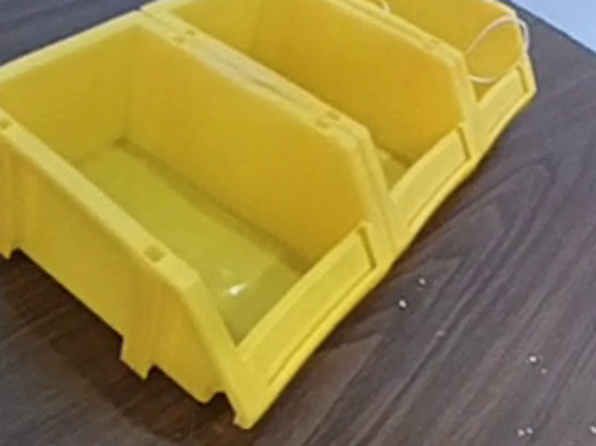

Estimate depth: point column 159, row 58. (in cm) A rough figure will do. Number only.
36
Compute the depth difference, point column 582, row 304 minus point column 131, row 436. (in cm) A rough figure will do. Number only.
12
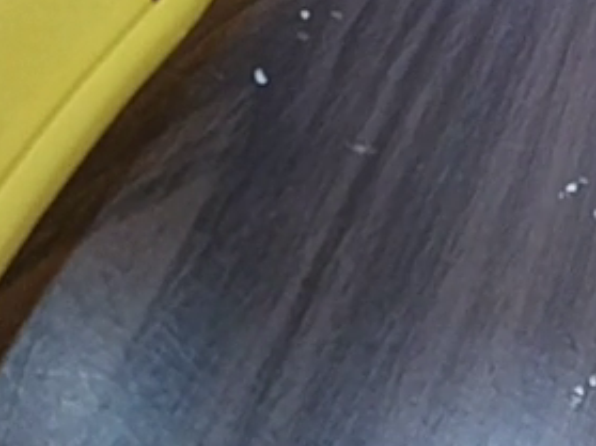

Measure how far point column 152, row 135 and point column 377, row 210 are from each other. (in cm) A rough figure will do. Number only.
4
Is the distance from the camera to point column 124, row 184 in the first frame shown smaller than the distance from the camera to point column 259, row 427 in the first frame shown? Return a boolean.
False
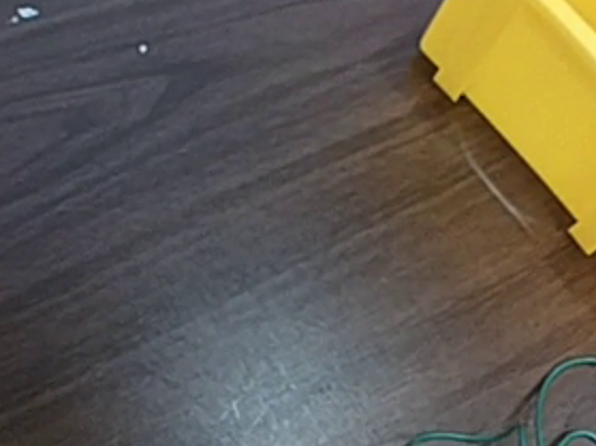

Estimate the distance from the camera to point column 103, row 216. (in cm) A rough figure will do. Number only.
25
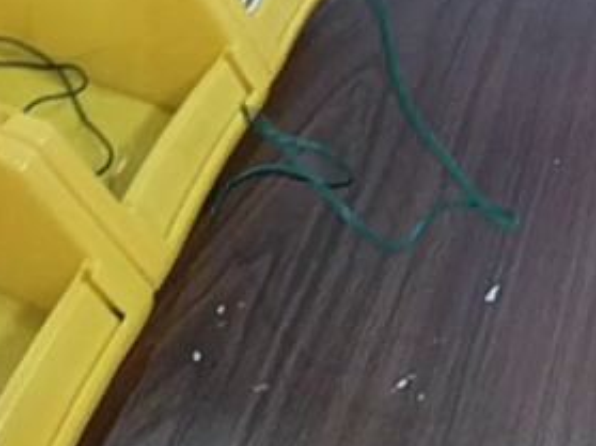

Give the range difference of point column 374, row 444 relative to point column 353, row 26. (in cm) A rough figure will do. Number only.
-16
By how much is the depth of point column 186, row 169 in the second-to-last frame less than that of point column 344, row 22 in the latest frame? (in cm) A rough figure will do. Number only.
13
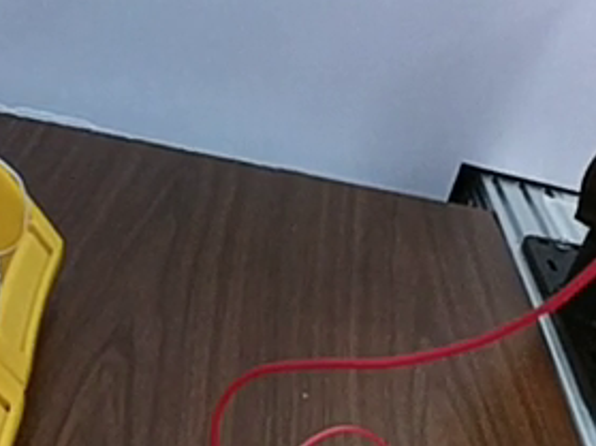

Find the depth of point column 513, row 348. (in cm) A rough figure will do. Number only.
46
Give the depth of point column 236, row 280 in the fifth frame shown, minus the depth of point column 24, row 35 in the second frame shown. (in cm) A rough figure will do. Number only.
38
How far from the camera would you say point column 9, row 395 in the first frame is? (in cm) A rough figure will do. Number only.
27
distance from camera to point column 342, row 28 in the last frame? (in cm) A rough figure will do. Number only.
61
